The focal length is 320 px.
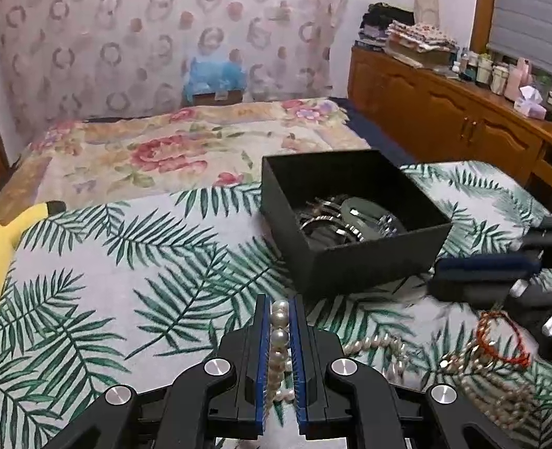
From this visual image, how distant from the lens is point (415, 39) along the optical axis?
4.771 feet

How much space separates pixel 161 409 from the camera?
0.221ft

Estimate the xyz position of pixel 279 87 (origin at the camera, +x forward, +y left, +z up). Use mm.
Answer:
(2049, -20, 928)

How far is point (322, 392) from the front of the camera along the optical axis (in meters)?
0.071

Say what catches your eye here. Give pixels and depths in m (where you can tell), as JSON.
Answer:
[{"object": "pearl necklace", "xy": [278, 342]}, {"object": "bed", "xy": [83, 267], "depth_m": 0.251}]

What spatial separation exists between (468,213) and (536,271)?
25.3cm

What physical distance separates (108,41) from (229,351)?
2.074 metres

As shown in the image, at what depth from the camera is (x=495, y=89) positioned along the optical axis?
4.317ft

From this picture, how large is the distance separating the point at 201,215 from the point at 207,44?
1.871 metres

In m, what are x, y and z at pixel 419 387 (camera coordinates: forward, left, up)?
(0.185, -0.099, -0.112)

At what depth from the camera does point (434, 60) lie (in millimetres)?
1492

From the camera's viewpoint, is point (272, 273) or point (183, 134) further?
point (183, 134)

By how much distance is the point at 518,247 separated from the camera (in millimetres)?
139

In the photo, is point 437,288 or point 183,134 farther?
point 183,134

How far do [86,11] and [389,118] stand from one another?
6.589 ft

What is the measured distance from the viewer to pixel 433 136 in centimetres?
153.2

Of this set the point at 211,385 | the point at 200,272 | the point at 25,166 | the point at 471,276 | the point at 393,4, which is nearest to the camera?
the point at 211,385

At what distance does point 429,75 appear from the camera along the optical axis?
1.448 m
